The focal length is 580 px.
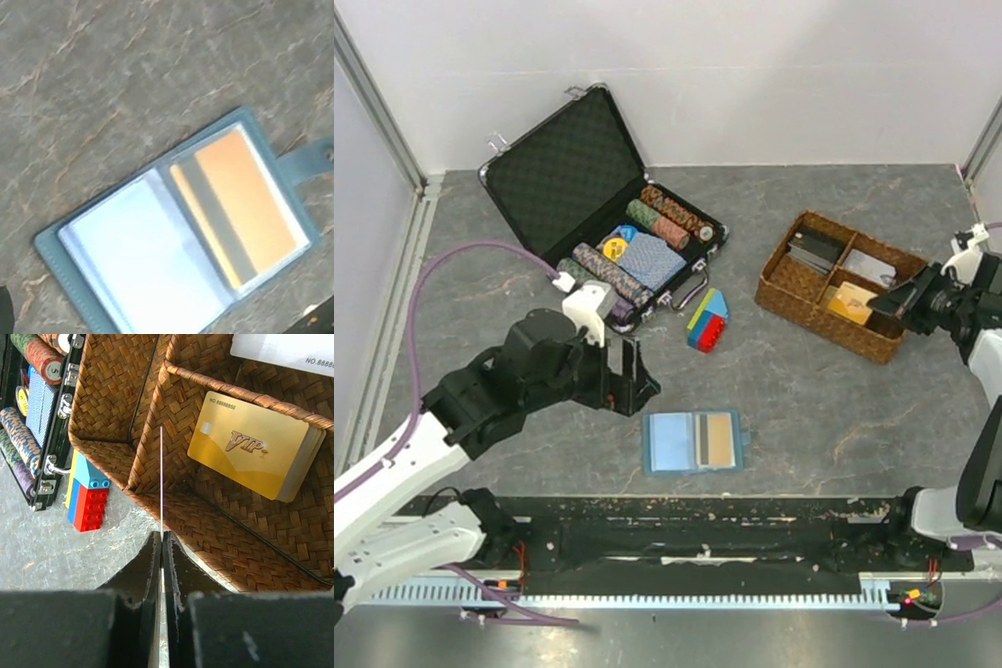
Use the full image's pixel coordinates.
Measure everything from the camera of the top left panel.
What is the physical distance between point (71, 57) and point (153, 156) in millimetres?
74

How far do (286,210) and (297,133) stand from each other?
0.182ft

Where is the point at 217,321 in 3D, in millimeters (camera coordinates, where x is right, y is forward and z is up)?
(31, 351, -96)

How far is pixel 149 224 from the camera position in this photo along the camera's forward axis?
0.333 m

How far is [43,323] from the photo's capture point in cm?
31.4

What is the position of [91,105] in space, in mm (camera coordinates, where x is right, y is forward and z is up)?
(-44, 341, 35)

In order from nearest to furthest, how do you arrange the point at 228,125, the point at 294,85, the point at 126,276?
1. the point at 126,276
2. the point at 228,125
3. the point at 294,85

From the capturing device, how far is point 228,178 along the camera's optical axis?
356 millimetres

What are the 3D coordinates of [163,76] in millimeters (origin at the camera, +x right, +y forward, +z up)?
(-2, 360, 54)

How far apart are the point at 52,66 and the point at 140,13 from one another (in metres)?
0.065

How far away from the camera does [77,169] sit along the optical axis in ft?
1.092

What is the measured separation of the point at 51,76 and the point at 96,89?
27 mm

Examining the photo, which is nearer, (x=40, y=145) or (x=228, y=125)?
(x=40, y=145)

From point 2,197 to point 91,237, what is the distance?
0.173 feet

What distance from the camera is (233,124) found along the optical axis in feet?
1.196

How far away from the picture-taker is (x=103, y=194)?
33.2 centimetres

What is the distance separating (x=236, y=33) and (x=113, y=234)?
6.12 inches

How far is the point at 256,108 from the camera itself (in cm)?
38.0

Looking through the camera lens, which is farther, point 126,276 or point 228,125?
point 228,125

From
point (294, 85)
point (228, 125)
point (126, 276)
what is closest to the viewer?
point (126, 276)

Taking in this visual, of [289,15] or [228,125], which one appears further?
[289,15]

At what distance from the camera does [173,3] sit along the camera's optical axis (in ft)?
1.209

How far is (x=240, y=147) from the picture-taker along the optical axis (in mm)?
362
